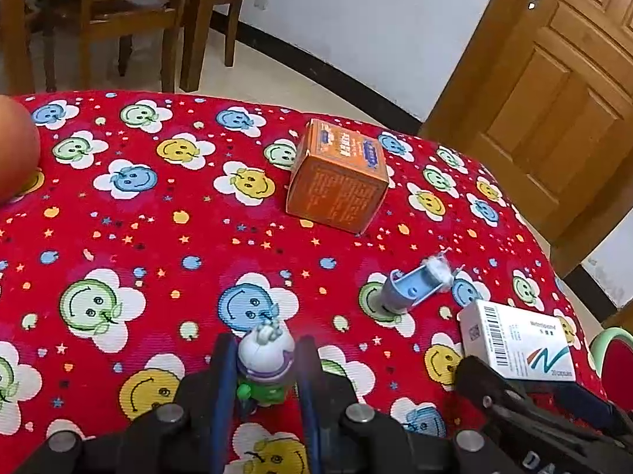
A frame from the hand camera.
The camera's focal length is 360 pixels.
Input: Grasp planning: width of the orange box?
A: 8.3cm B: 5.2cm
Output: B: 5.2cm
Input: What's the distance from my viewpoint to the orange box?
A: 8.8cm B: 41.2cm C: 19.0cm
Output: C: 19.0cm
